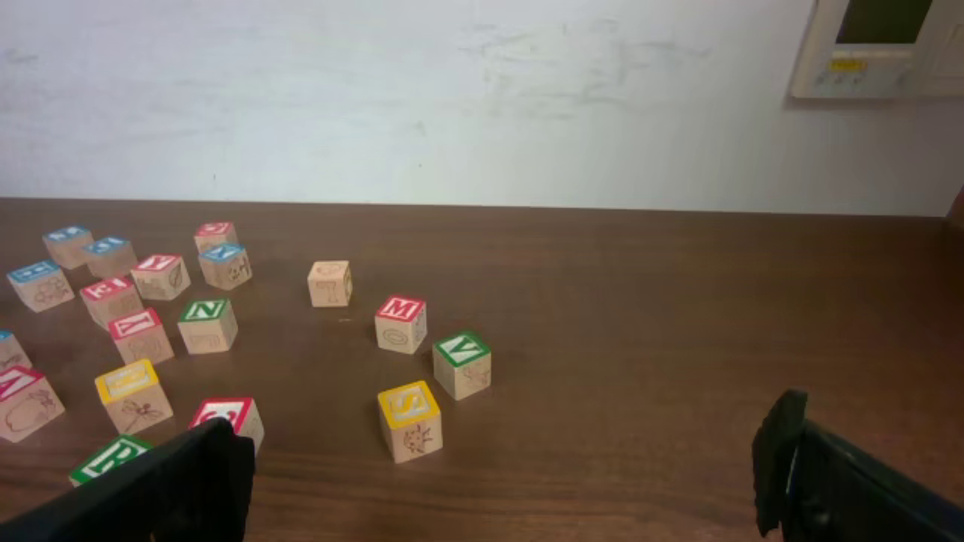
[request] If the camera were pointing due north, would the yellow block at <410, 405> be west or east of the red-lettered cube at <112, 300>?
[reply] east
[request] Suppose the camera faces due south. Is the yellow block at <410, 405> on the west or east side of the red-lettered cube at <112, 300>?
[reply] west
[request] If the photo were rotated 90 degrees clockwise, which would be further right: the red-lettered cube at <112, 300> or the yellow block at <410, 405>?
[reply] the red-lettered cube
